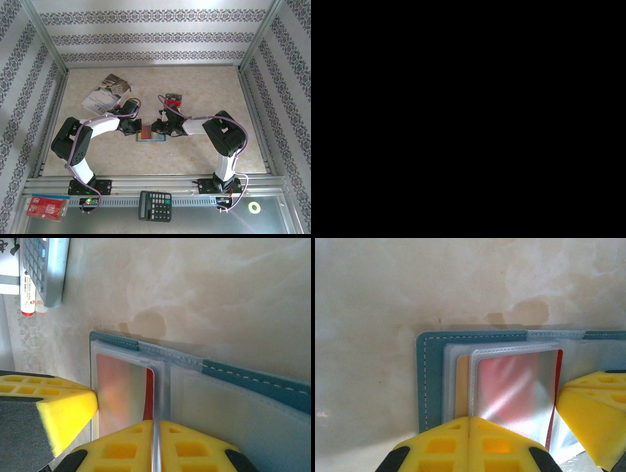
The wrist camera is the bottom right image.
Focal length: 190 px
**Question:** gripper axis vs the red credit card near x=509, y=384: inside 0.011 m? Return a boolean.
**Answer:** False

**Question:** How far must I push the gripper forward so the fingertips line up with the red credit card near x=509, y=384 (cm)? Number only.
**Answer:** 1.6

